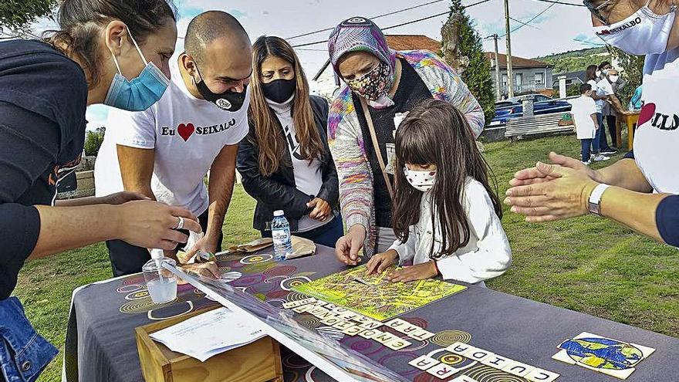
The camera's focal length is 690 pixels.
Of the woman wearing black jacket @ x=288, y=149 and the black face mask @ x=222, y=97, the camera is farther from the woman wearing black jacket.
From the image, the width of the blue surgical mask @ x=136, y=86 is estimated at 15 cm.
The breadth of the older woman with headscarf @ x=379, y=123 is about 47 cm.
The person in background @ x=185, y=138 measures 42 cm across.
